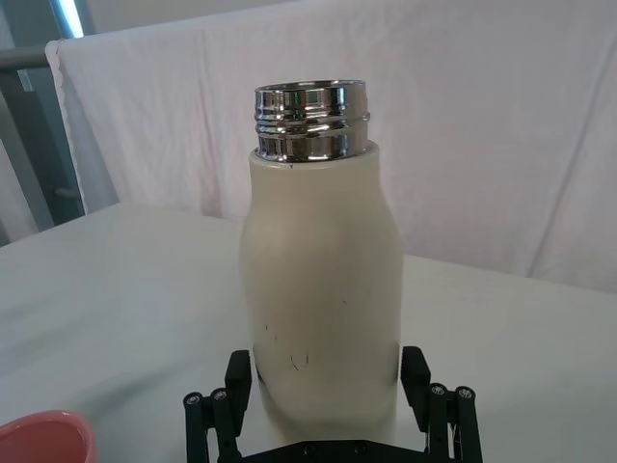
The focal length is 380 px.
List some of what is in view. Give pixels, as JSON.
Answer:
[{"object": "thermos", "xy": [323, 290]}]

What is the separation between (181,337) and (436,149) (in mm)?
360

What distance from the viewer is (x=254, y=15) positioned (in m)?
0.532

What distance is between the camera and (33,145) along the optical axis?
102.2 cm

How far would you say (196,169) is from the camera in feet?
2.297

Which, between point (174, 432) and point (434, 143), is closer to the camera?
point (174, 432)

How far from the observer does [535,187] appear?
1.391ft

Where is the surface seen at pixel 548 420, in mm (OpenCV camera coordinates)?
(163, 126, 259)

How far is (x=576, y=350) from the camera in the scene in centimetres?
31.7

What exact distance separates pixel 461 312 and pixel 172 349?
11.03 inches

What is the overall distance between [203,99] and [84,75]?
1.027ft

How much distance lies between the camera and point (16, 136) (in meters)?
0.999

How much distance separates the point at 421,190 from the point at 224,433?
0.421 m

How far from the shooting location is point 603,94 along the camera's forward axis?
0.364 metres

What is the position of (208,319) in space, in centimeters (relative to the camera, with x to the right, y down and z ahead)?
(-10.5, 8.4, 38.8)

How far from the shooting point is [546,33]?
1.209 ft

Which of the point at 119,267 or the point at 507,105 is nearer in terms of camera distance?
the point at 507,105

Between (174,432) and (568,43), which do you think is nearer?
(174,432)
